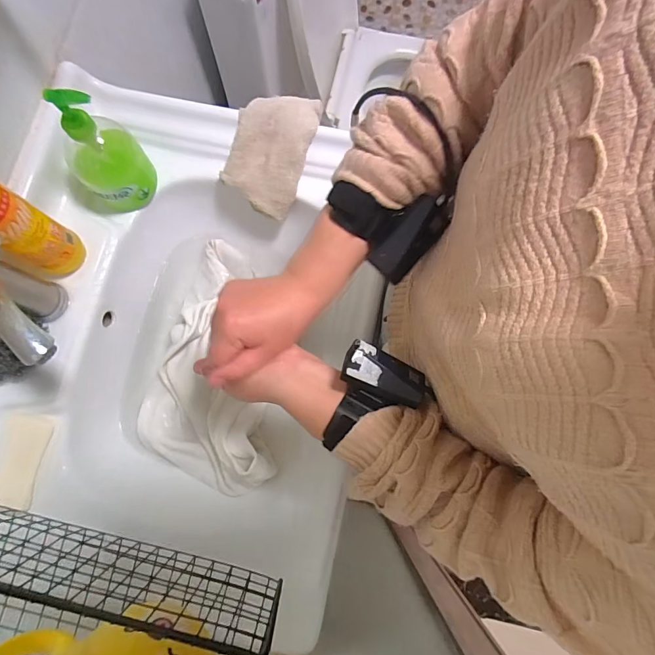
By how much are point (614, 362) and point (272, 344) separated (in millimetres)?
244

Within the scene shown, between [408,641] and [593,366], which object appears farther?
[408,641]

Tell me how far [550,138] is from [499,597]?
277 millimetres

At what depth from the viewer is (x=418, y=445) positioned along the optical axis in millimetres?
301

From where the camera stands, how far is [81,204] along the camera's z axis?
1.716ft

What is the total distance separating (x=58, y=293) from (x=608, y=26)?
0.557 metres

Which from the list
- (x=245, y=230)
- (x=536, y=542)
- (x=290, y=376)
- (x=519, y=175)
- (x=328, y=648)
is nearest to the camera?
(x=519, y=175)

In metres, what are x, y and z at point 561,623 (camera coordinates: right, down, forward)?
(0.137, 0.174, 0.233)

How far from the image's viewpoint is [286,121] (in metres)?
0.511

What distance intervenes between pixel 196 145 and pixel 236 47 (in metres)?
0.400

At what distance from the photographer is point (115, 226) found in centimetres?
53.1

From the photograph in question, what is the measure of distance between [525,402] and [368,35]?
3.878 feet

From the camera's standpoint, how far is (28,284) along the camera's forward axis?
0.444 m

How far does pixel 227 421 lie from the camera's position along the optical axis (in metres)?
0.515

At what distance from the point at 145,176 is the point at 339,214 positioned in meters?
0.322

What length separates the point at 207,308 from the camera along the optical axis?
0.574 metres

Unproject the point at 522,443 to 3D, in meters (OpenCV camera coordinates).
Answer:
(0.100, 0.059, 0.203)

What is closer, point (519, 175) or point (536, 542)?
point (519, 175)

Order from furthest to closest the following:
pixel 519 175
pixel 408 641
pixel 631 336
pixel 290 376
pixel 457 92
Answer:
pixel 408 641, pixel 290 376, pixel 457 92, pixel 519 175, pixel 631 336

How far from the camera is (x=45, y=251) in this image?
447mm

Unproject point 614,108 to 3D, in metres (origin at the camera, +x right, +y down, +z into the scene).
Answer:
(0.118, -0.090, 0.166)

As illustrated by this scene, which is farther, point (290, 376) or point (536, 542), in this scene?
point (290, 376)

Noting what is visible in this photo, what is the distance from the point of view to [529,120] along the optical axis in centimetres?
19.5
